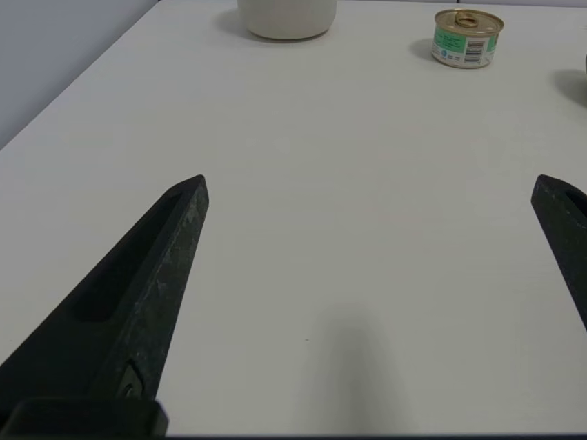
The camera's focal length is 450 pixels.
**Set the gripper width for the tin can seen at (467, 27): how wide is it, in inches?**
Looks like 2.3 inches.

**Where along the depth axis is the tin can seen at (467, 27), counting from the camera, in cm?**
Maybe 42.1 centimetres.

